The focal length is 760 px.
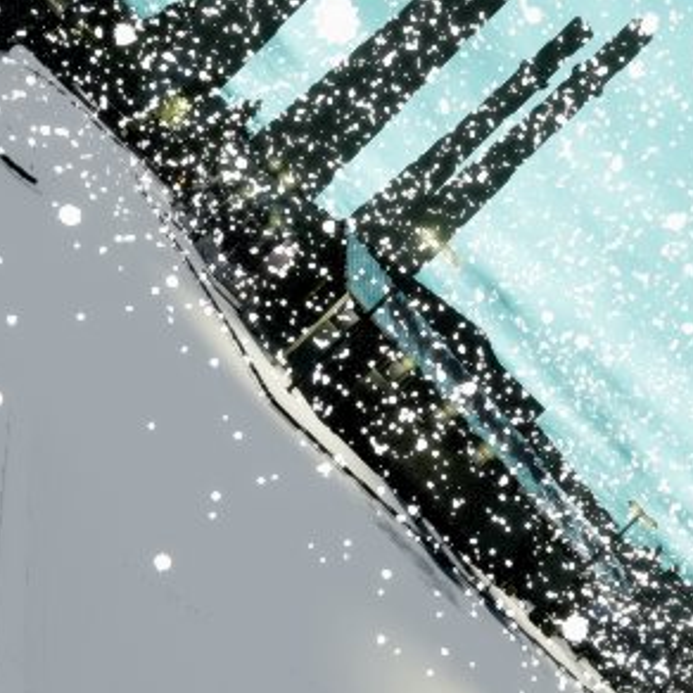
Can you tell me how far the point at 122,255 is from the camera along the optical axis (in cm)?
2872

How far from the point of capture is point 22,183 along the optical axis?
23.7 metres

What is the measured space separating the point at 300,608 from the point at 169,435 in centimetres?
452

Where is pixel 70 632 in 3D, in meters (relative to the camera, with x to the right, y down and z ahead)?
(-2.81, 2.93, 7.68)

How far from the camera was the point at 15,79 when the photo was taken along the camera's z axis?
4280 centimetres

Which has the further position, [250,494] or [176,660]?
[250,494]

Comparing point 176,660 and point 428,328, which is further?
point 428,328

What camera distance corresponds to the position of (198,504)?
13.9 meters

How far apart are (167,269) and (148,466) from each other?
78.9 ft

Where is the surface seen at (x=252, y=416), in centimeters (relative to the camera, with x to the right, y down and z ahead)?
(-308, 237, 2507)

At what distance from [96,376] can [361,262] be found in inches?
1110

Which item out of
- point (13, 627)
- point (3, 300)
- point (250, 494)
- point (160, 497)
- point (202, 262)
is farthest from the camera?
point (202, 262)

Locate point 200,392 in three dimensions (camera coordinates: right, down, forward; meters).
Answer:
(-4.08, 1.35, 21.38)

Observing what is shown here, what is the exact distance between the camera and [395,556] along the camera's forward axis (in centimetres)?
2665

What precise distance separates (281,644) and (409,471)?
2743cm

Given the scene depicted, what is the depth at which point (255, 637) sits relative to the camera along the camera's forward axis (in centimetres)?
1132

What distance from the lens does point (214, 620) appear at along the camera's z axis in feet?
34.9

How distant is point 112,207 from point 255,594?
28525mm

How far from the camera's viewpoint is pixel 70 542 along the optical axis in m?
9.09

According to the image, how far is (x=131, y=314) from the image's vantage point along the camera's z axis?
72.1ft

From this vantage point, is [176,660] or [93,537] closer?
[176,660]

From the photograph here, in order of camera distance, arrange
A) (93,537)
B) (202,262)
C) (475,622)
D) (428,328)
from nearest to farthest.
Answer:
(93,537) → (475,622) → (428,328) → (202,262)

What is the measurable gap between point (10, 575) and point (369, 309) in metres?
32.3
